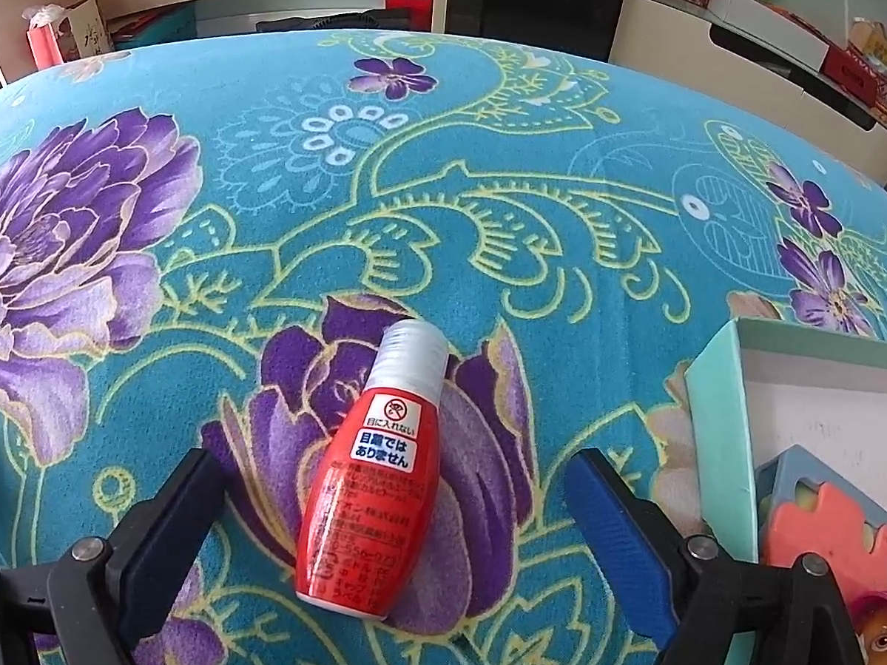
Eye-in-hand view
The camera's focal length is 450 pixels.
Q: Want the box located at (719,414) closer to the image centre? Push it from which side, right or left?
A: Right.
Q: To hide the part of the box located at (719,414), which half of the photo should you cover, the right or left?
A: Right.
